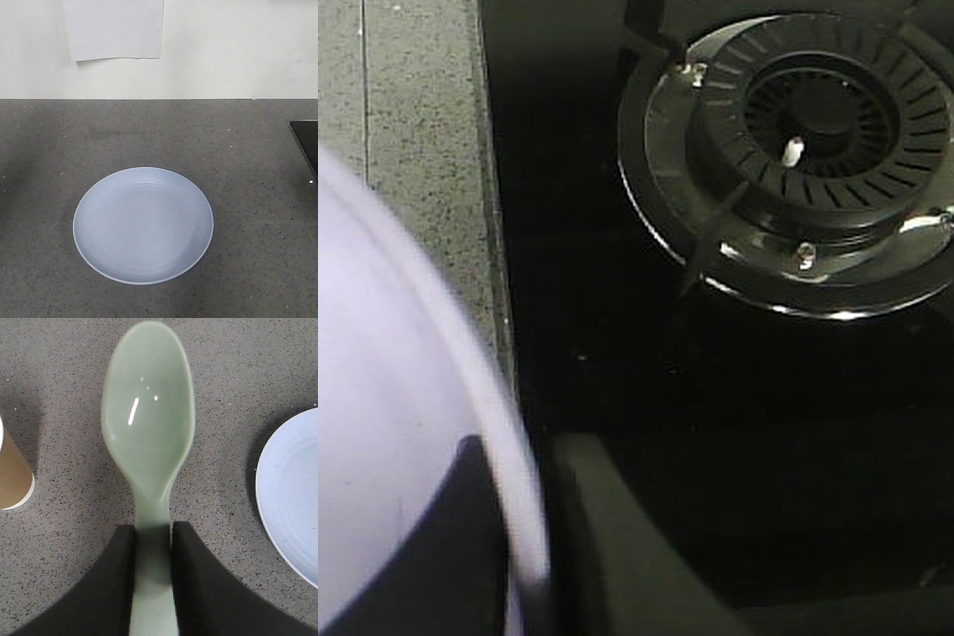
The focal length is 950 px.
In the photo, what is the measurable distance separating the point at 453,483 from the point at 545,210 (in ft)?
1.12

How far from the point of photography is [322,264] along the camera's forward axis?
0.451 ft

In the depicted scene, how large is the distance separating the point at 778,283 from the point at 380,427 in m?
0.29

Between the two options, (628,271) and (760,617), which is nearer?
(760,617)

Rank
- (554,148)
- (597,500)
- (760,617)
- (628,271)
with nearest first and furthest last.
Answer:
(597,500) → (760,617) → (628,271) → (554,148)

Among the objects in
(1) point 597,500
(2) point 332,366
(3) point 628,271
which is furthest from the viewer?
(3) point 628,271

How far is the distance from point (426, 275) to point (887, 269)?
1.131 feet

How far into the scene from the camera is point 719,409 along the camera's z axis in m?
0.40

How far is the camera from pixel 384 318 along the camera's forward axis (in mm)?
138

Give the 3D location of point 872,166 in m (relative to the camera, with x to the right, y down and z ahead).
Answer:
(0.104, -0.067, 0.432)

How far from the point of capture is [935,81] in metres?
0.44

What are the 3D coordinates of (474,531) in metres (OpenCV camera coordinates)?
(-0.015, 0.020, 0.092)

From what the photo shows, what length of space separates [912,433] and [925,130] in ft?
0.44

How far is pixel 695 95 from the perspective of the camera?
18.09 inches

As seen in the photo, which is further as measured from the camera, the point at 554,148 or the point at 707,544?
the point at 554,148

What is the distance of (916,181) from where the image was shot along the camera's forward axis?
418mm

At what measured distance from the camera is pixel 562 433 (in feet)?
1.28

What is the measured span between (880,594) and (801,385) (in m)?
0.09

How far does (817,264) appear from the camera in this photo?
422 millimetres

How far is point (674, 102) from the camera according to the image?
18.00 inches

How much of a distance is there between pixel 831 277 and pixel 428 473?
1.008 feet

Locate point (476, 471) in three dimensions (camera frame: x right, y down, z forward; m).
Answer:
(-0.017, 0.017, 0.105)

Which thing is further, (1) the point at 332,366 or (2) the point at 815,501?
(2) the point at 815,501
